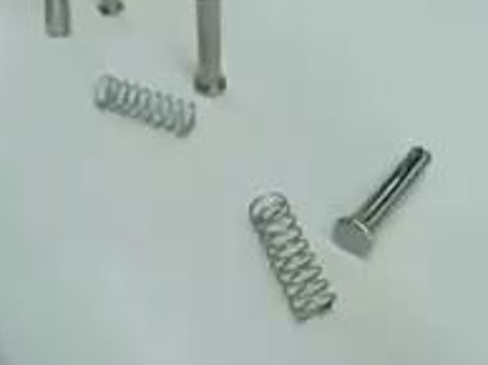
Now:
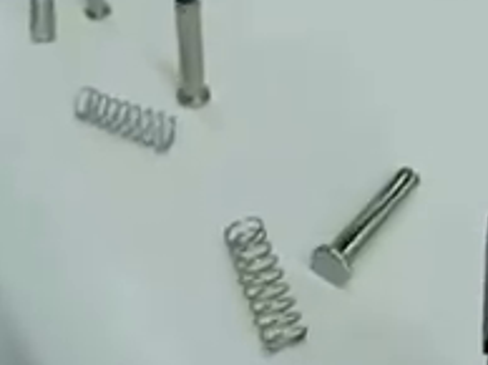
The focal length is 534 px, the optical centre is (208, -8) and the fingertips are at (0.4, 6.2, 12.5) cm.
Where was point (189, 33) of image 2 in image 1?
[208, 23]
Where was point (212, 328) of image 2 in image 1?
[232, 305]
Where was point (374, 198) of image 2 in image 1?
[392, 174]
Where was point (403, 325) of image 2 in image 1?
[420, 295]
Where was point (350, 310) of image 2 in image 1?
[372, 280]
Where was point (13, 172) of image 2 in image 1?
[29, 160]
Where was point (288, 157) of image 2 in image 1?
[304, 139]
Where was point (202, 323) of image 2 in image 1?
[229, 295]
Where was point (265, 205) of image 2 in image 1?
[283, 182]
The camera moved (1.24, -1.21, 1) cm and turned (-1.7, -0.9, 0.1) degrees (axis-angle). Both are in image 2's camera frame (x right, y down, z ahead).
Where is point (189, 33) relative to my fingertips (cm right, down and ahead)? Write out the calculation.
Same point in image 1: (208, 23)
Lens distortion: small
Corrected for the turn = (208, 23) rotated by (1.7, 0.9, -0.1) degrees = (216, 7)
Disparity in x = 216 − 189 = 27 px
Pixels from centre = 216 − 208 = 8 px
Depth = (focal length × move right − pixels from centre × move ahead) / disparity = (534 × 1.24 − 8 × 1) / 27 = (662.16 − 8) / 27 = 654.16 / 27 = 24.2 cm
Right of the camera = (x − centre x) × depth / focal length = (189 − 208) × 24.2 / 534 = -0.9 cm
Down from the camera = (y − centre y) × depth / focal length = (33 − (-8)) × 24.2 / 534 = 1.9 cm
Offset = (right, down, depth) − fingertips = (-0.9, 1.9, 24.2) − (0.4, 6.2, 12.5) = (-1.3, -4.3, 11.7) cm
Between the fingers? no
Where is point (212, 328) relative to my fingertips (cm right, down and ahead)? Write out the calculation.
Same point in image 1: (232, 305)
Lens distortion: too large to triangulate
Depth ≈ 15.6 cm
Right of the camera ≈ 0.1 cm
Down from the camera ≈ 11.4 cm
Offset = (right, down, depth) − fingertips = (0.1, 11.4, 15.6) − (0.4, 6.2, 12.5) = (-0.3, 5.2, 3.1) cm
Between the fingers? no
